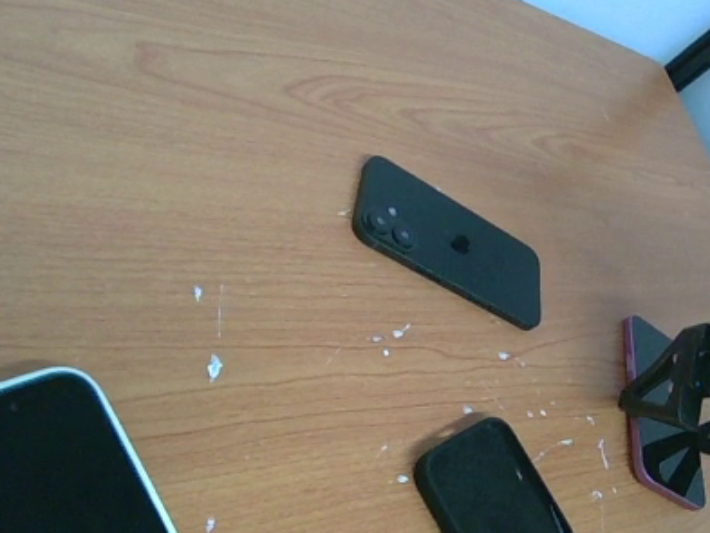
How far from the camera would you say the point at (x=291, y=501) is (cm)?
31.2

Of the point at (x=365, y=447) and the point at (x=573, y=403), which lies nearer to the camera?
point at (x=365, y=447)

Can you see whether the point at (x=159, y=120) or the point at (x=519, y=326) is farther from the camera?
point at (x=519, y=326)

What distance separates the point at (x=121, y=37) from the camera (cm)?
39.9

